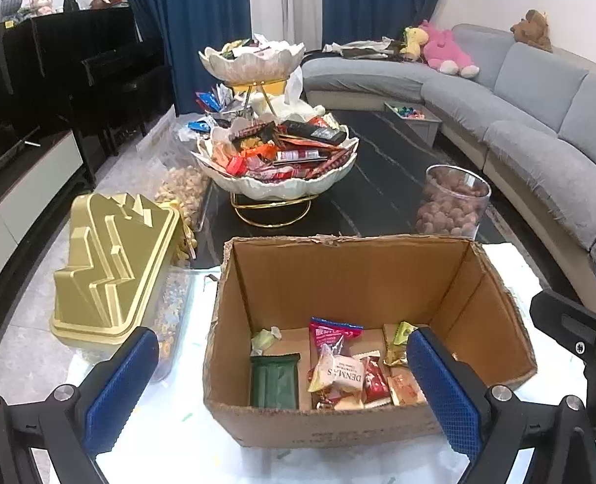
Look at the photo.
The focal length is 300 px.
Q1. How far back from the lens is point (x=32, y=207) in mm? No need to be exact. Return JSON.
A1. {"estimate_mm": 924}

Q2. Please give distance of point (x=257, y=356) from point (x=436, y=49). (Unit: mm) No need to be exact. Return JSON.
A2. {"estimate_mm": 2442}

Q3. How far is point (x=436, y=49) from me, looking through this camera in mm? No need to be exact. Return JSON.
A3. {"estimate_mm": 1788}

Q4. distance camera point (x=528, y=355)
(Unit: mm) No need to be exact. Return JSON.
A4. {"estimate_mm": 165}

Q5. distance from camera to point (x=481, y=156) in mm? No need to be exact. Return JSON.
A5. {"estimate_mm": 1190}

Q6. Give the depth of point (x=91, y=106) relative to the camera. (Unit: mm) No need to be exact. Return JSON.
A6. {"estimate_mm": 1323}

